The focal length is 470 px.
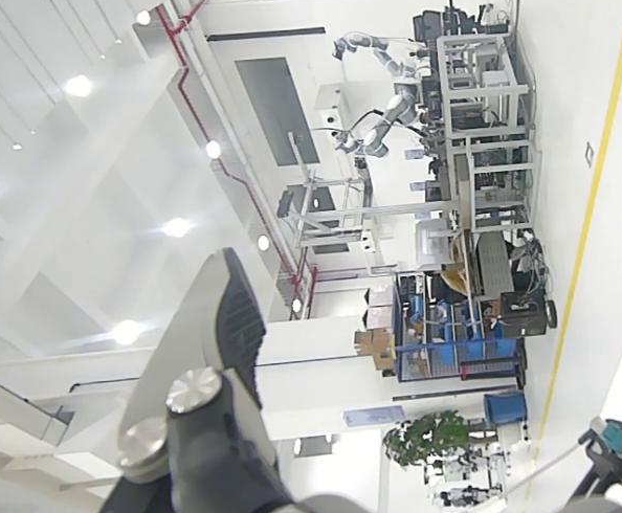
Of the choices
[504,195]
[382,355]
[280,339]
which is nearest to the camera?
[504,195]

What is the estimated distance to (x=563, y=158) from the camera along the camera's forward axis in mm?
2942

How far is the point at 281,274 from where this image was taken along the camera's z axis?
8.21m

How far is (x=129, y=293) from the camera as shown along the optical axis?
6.80m

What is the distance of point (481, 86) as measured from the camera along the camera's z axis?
12.553 ft

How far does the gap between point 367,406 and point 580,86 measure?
15.495 ft

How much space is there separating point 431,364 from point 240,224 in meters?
3.92

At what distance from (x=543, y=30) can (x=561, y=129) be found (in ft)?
2.87

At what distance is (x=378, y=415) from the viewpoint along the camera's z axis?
245.22 inches

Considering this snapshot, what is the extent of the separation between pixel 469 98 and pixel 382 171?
138.0cm

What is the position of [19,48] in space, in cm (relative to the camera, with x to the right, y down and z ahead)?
(-214.0, -166.8, 447.5)

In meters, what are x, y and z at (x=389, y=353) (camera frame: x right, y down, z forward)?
(1.004, 1.188, 5.874)

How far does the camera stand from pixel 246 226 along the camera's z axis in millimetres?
8238

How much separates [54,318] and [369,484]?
4.78 meters

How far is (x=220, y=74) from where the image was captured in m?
7.40

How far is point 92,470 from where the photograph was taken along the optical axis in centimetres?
617.3

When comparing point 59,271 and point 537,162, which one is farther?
point 59,271

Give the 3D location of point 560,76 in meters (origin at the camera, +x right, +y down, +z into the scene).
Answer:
(1.714, -1.266, 2.838)

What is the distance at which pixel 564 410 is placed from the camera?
3.69 meters

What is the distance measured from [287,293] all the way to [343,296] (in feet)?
3.33

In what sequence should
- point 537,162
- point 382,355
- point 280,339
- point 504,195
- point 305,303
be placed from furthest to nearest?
point 305,303
point 280,339
point 382,355
point 504,195
point 537,162

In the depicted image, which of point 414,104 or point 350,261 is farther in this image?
point 350,261

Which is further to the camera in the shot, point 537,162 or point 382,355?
point 382,355
